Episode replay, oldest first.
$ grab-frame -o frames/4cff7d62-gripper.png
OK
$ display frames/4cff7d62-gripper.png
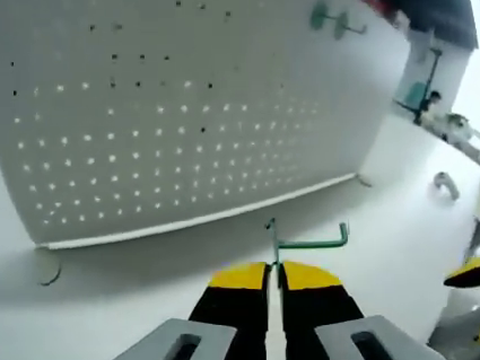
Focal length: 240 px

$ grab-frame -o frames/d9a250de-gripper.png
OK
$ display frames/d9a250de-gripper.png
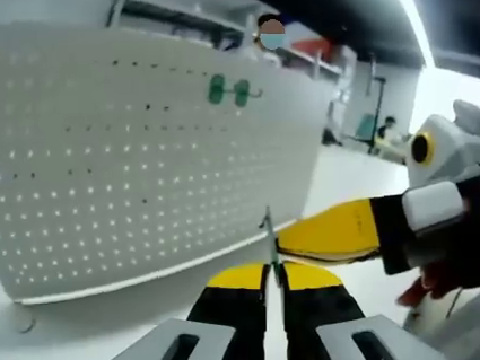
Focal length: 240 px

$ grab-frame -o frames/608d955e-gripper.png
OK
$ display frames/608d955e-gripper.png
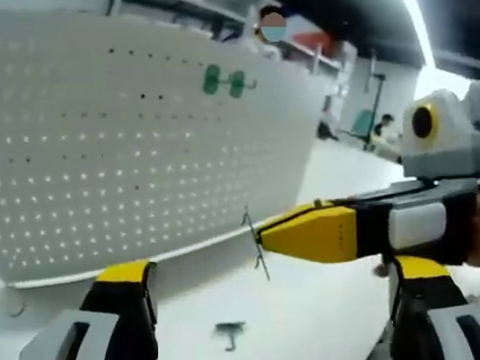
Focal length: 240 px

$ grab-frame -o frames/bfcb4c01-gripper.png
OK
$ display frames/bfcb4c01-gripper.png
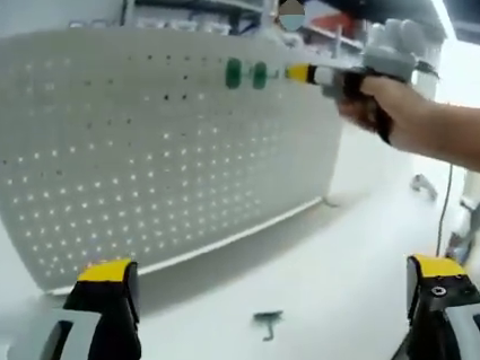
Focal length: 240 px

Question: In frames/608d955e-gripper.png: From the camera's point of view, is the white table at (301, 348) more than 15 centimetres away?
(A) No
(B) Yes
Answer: B

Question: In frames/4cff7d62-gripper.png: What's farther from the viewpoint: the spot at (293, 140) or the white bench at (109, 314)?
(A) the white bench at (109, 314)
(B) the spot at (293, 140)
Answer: B

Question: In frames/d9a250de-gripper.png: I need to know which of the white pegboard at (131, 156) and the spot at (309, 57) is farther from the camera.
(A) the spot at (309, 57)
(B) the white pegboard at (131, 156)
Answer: A

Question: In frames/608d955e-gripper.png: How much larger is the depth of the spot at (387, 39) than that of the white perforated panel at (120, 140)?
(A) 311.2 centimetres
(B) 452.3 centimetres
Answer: A

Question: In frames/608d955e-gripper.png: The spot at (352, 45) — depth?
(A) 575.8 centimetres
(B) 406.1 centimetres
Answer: B

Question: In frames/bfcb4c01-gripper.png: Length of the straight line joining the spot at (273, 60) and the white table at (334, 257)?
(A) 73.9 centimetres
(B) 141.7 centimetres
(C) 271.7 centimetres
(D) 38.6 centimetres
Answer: D

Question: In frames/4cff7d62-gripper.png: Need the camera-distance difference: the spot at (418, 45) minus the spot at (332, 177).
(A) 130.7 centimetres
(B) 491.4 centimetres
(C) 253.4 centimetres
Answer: C

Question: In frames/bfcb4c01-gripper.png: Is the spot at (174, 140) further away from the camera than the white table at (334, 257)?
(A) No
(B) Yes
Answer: A

